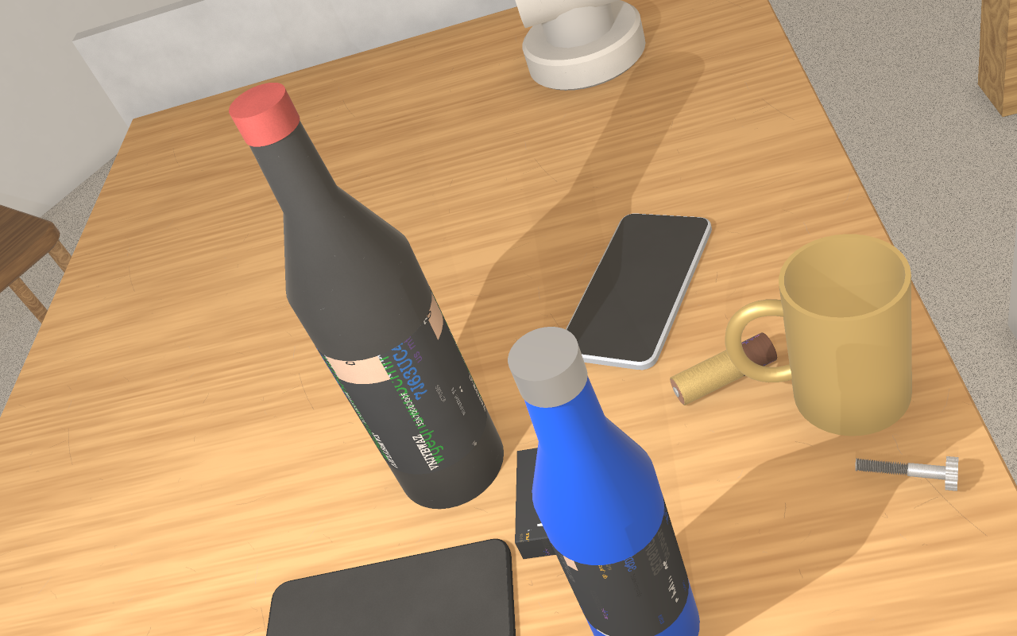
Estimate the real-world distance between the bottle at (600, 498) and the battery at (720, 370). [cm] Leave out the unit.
23.9
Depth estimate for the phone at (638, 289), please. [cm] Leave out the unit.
74.0
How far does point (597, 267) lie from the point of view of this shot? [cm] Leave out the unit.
77.2
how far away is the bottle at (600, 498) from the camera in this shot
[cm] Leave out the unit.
43.6
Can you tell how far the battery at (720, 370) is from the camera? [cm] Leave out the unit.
64.9
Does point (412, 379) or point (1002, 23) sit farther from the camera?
point (1002, 23)
